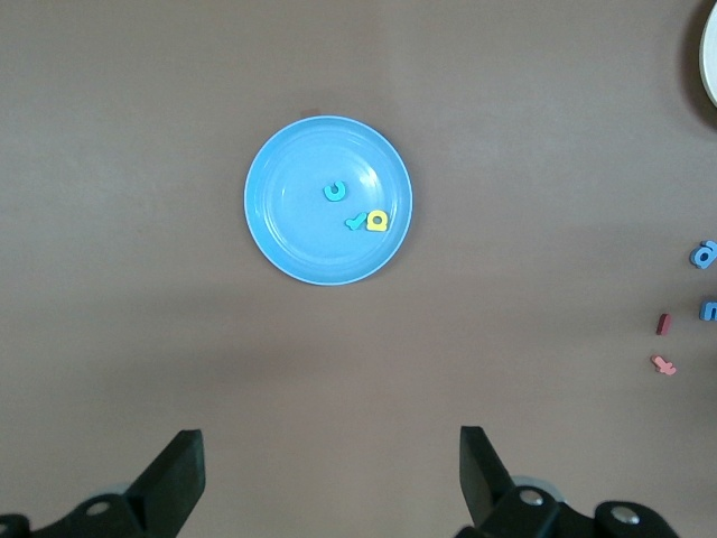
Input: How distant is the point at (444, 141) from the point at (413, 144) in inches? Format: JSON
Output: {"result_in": 1.5}
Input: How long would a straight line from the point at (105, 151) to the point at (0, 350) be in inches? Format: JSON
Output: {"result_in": 11.7}
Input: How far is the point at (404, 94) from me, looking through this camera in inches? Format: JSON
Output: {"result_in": 20.3}
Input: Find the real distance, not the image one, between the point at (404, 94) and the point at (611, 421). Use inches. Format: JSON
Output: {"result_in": 20.1}
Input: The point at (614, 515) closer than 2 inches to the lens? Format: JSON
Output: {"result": false}
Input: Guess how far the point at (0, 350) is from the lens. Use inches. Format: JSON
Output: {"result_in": 22.0}
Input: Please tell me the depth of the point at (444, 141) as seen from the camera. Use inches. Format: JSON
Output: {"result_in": 20.7}
